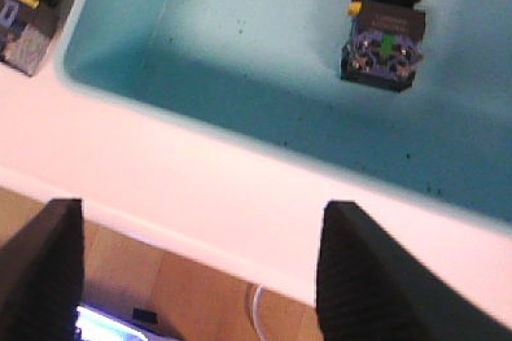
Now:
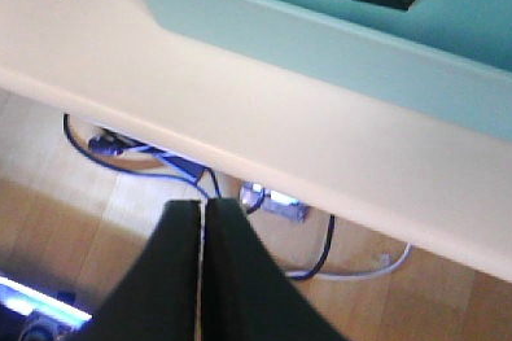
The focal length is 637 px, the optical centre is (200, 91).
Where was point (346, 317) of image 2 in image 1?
hidden
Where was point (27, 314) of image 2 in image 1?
hidden
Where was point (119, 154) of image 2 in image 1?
hidden
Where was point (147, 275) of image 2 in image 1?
on the gripper
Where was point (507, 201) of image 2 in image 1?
[504, 305]
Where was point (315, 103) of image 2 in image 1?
[300, 195]
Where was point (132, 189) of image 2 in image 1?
hidden
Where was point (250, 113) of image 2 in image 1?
[231, 207]
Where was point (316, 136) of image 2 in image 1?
[301, 233]
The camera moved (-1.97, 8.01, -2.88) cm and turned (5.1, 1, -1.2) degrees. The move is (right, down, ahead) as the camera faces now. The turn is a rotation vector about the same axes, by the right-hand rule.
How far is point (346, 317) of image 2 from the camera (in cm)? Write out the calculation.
Match in image 1: hidden, so can't triangulate
Depth by eye ≈ 104.5 cm
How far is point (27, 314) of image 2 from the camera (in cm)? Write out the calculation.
Match in image 1: hidden, so can't triangulate
Depth by eye ≈ 90.3 cm
